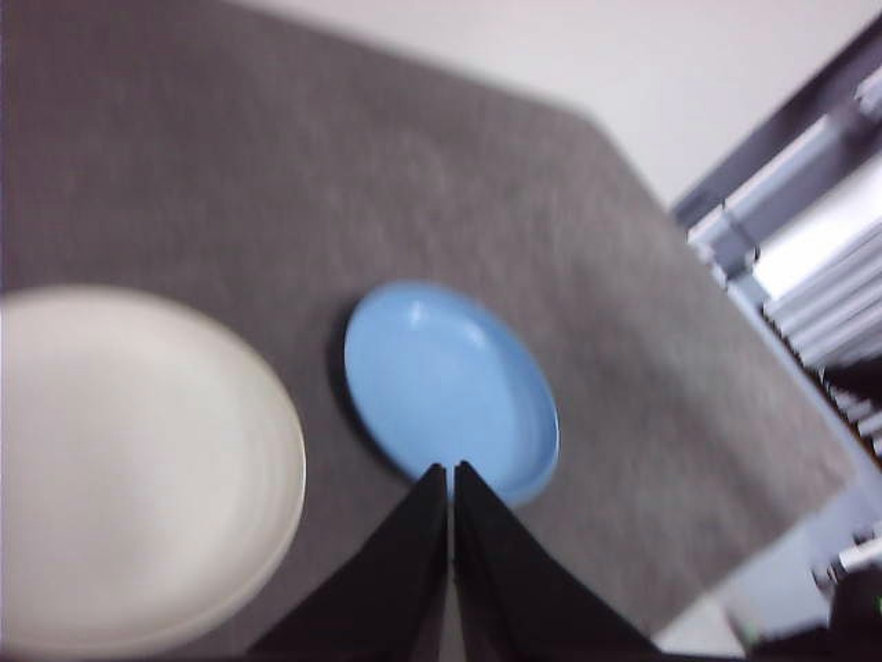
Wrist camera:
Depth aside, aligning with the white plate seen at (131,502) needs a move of 16.9 cm to the left and 12.9 cm down.
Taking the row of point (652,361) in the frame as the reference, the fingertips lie below it.
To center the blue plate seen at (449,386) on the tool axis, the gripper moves 0.2 cm to the left and 14.7 cm down.
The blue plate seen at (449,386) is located 38.0 cm from the end effector's fingertips.
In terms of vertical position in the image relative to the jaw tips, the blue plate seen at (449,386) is further up.
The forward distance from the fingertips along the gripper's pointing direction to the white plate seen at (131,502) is 17.3 cm.
